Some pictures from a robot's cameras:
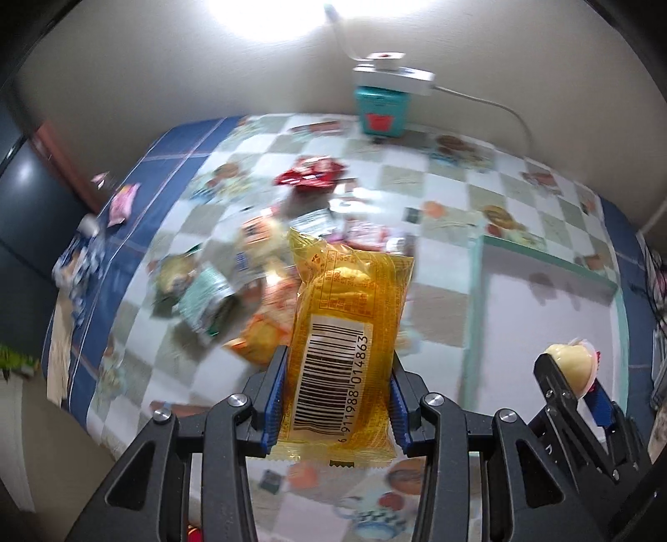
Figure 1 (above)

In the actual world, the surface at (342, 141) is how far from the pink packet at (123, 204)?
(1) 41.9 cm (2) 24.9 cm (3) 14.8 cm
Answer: 1
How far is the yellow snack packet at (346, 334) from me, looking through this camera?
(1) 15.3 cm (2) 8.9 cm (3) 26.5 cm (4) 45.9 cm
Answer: 2
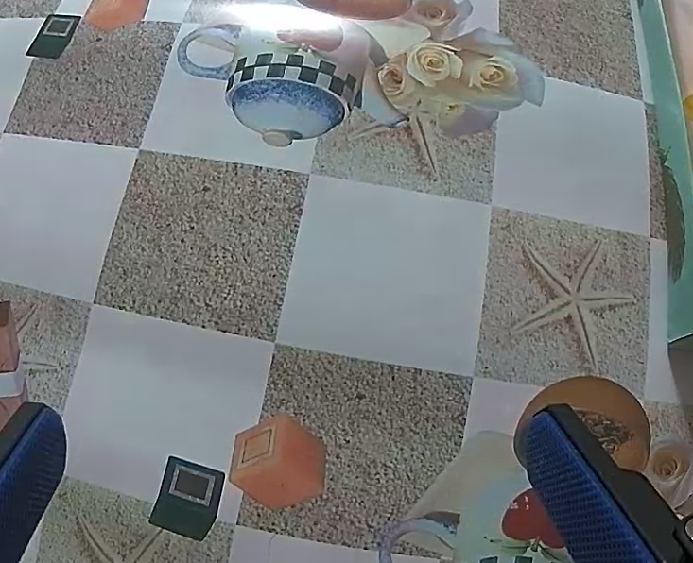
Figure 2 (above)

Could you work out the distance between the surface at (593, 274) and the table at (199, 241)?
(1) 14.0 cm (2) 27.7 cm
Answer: 1
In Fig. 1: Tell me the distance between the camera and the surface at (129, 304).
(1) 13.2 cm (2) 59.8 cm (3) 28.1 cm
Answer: 3
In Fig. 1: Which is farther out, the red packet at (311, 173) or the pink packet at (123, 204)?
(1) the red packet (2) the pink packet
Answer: 2
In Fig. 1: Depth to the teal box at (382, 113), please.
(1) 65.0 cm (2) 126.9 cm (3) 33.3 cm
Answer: 3
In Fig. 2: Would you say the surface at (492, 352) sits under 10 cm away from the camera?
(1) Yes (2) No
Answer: 2
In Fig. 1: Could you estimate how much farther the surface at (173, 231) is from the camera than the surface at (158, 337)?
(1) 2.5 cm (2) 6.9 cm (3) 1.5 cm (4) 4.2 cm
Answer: 2
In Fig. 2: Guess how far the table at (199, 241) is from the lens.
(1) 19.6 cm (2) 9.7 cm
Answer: 1
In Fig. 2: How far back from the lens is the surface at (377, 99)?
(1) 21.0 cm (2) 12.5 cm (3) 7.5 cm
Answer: 1
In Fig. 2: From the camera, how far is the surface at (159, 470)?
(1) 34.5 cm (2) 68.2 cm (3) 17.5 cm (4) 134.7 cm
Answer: 3
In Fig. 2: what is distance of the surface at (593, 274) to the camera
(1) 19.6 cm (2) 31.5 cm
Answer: 1
